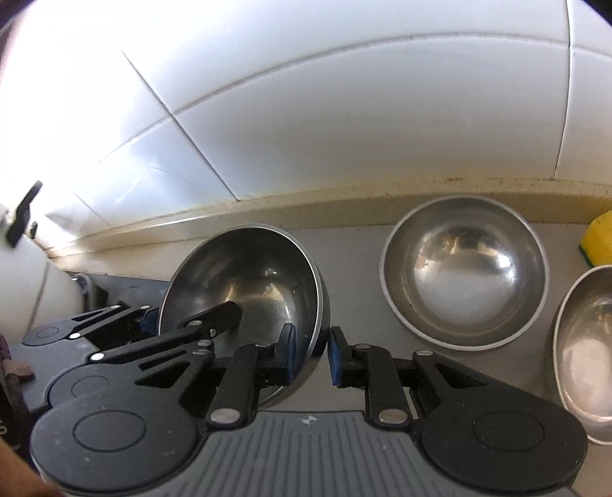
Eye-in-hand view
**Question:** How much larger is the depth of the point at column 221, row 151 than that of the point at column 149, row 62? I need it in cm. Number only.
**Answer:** 8.3

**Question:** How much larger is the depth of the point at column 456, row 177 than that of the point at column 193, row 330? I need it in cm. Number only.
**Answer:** 8.4

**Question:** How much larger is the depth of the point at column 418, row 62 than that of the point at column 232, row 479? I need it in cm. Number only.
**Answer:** 9.7

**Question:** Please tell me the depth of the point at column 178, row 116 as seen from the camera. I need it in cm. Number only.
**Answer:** 21.0

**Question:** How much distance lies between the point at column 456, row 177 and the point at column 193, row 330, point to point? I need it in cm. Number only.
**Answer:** 22.0

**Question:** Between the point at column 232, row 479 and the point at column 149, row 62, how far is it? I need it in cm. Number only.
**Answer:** 26.1

